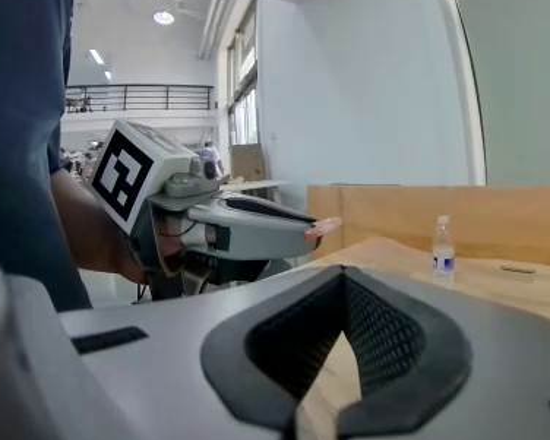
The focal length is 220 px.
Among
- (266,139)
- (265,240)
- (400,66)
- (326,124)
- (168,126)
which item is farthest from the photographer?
(168,126)

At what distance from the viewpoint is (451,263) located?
1.692 ft

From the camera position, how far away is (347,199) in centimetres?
130.5

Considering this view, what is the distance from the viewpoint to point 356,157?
1.275 metres

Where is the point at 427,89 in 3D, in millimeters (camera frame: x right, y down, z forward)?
(664, -573, 708)

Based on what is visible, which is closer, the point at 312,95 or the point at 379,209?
the point at 379,209

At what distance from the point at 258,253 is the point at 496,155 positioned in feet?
3.603

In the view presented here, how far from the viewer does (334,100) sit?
4.426 ft

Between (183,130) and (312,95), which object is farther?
(183,130)

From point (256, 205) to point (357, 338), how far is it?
144 mm

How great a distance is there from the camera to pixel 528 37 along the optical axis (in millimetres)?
289

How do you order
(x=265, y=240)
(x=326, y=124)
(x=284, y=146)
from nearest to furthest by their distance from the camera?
1. (x=265, y=240)
2. (x=326, y=124)
3. (x=284, y=146)

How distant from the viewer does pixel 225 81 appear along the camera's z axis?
5730 millimetres

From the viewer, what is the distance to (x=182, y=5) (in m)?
4.276

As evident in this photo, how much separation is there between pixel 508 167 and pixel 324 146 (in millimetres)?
1230

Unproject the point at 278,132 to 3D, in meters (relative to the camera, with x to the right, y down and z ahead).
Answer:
(0.006, -0.916, 2.261)

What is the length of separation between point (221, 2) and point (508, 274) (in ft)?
21.575

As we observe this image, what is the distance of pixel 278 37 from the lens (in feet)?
6.463

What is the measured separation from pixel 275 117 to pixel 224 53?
513.7cm

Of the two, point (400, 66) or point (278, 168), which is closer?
point (400, 66)

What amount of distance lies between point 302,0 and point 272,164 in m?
1.753

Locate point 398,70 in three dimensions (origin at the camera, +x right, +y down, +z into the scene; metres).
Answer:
(0.589, -0.746, 0.819)

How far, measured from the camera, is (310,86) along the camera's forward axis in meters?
1.579
